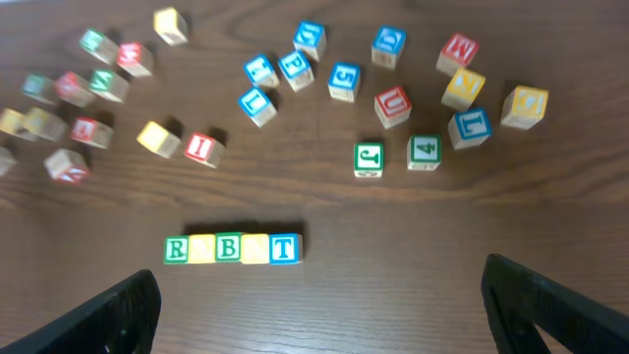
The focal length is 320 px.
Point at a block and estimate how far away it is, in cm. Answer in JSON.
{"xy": [527, 99], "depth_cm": 32.0}
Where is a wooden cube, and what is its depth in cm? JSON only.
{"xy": [466, 84], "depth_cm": 33.5}
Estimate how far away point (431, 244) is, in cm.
33.5
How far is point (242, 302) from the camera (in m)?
0.355
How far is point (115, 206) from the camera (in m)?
0.409
